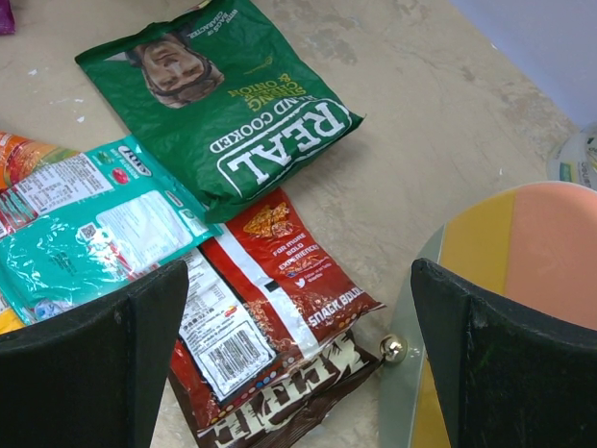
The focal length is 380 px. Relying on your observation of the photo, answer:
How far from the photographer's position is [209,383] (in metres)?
0.27

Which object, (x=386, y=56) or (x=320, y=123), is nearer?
(x=320, y=123)

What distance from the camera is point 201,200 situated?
1.146 feet

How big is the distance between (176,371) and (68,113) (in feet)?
0.91

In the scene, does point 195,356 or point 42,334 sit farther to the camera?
point 195,356

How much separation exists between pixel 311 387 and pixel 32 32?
0.45 meters

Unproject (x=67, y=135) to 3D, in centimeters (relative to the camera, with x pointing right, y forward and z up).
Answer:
(-22.9, 37.2, 8.8)

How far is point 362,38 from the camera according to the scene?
46.8 cm

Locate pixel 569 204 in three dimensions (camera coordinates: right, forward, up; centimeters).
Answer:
(13.8, 18.9, 1.0)

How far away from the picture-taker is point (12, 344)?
2.75 inches

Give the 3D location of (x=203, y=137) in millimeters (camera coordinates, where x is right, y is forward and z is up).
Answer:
(-88, 350, 80)

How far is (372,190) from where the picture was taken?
1.353 feet

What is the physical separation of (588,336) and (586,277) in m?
0.12

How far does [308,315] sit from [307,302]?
0.036ft

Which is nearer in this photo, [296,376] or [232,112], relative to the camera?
[296,376]

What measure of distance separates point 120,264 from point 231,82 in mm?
214

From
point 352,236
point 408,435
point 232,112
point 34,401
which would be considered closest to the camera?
point 34,401

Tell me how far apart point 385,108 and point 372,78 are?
4.2 centimetres

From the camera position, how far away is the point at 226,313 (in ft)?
0.97

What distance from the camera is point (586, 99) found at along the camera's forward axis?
1.560ft

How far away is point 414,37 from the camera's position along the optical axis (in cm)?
48.3

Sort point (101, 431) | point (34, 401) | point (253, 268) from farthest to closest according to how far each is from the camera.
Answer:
point (253, 268)
point (101, 431)
point (34, 401)

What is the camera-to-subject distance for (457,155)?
17.51 inches
